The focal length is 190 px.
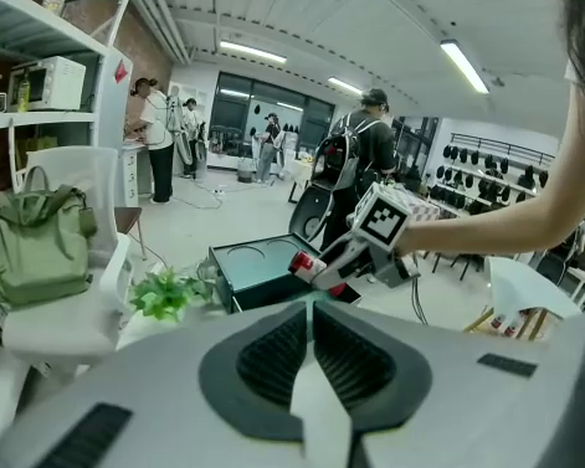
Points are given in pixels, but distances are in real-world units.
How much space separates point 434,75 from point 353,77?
1613 mm

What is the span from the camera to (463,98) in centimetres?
213.3

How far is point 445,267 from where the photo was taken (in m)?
2.033

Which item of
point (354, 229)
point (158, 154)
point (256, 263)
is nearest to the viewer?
point (354, 229)

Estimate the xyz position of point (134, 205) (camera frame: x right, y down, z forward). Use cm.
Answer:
(-181.5, -27.7, 181.3)

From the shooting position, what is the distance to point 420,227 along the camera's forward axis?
27.3 centimetres

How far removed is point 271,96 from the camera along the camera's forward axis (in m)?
4.069

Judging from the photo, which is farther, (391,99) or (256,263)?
(391,99)

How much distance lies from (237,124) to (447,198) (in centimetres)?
498.7

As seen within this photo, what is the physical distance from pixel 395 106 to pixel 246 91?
3.668 metres

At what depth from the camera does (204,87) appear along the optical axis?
3.342 m

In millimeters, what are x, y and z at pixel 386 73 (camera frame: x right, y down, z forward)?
(1776, -3035, 2546)

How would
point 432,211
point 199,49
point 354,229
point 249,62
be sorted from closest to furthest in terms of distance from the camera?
1. point 354,229
2. point 432,211
3. point 199,49
4. point 249,62

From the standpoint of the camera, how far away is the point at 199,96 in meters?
3.270

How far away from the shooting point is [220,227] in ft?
6.503

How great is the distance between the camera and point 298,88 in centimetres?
400.7

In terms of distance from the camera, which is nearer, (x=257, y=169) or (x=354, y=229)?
(x=354, y=229)

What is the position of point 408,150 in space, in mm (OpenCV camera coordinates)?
(2860, -2022, 3855)

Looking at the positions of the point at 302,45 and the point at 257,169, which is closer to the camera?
the point at 302,45

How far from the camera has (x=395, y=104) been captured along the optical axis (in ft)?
10.951

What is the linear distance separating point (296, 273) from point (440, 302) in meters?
1.903

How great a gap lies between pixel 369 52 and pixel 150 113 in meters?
3.316

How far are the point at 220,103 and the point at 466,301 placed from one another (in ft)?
18.961
